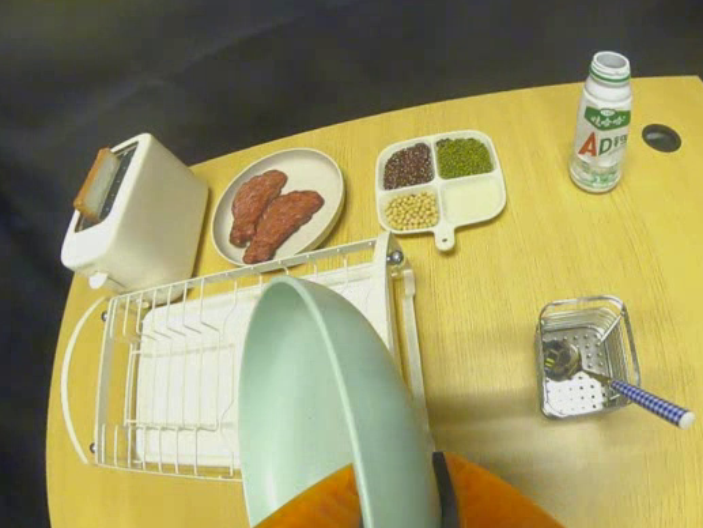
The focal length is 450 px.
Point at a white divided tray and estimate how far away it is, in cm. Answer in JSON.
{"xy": [442, 183], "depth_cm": 53.1}
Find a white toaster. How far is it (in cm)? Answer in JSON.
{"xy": [139, 212], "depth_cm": 47.8}
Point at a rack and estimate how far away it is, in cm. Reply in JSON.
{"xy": [185, 376], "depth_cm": 49.7}
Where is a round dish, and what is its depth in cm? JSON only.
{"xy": [276, 207], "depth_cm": 57.5}
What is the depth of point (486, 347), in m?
0.443
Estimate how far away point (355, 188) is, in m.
0.582
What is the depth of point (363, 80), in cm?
66.4
